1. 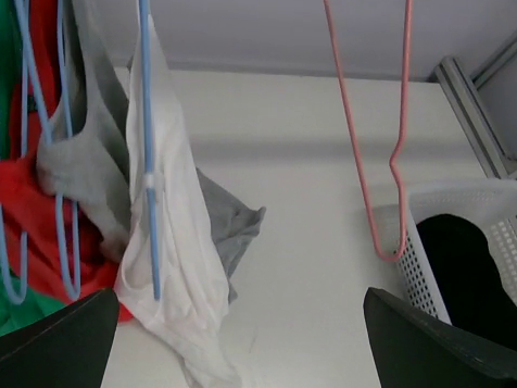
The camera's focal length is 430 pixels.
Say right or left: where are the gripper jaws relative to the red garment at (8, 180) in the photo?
Right.
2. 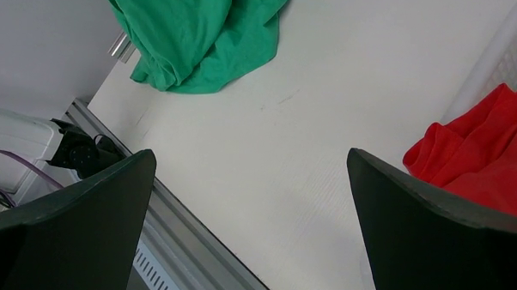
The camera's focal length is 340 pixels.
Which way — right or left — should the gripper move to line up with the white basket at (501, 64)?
Right.
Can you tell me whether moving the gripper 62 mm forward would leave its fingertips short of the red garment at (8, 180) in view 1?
Yes.
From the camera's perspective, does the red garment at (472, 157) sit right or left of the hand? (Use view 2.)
Right.
